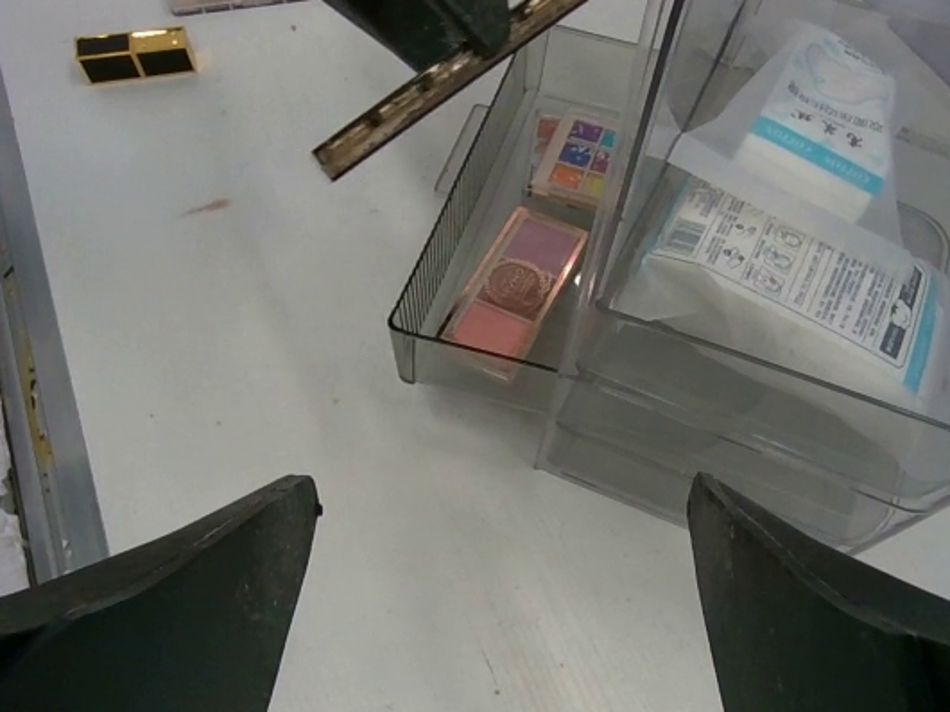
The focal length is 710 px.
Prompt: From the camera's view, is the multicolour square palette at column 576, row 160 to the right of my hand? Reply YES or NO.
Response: YES.

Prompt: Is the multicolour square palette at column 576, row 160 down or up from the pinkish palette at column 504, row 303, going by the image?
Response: Up.

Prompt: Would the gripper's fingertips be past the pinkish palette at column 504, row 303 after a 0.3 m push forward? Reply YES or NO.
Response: YES.

